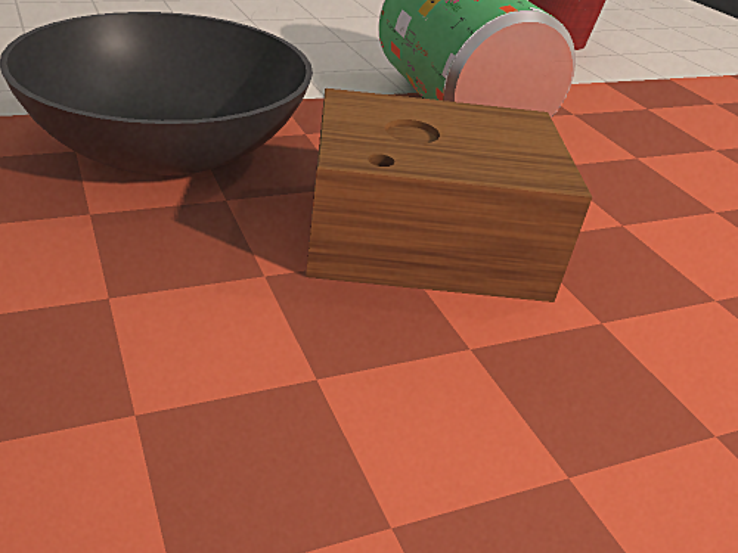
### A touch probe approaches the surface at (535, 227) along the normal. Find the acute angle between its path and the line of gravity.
Around 90°.

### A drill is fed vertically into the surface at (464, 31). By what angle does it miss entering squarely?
Around 50°.

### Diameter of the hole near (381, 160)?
Around 1.0 centimetres.

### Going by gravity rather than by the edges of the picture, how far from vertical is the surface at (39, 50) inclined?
Around 21°.

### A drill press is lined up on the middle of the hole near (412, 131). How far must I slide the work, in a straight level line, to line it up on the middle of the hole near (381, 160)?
Around 3.1 centimetres.

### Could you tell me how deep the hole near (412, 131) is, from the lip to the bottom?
Around 0.3 centimetres.

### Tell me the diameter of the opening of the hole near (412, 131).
Around 2.2 centimetres.

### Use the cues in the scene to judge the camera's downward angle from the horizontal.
Around 36°.

